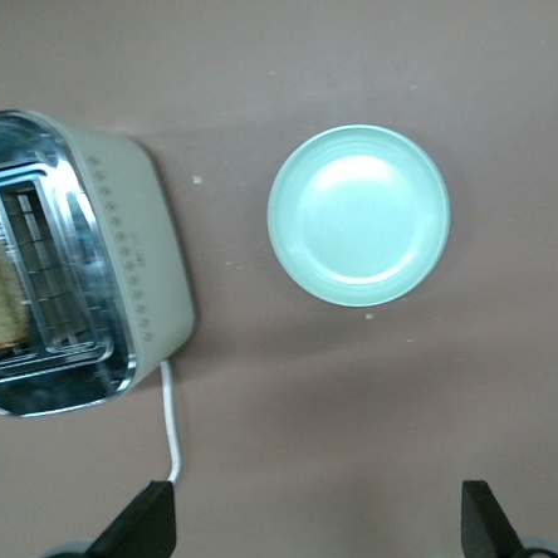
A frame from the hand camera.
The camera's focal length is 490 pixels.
**wrist view, fingers at the toaster at [135, 250], up or down?**
up

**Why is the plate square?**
The plate isn't square; it is round.

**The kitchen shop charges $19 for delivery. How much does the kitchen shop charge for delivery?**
$19

**What's the distance from my viewpoint to the toaster at [135, 250], in cm? Just the number.**
44.5

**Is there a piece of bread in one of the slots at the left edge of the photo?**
Yes, there is.

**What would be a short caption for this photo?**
Toaster beside a mint-green plate

**The toaster at [135, 250] - right of the hand or not? Yes or no?**
No.

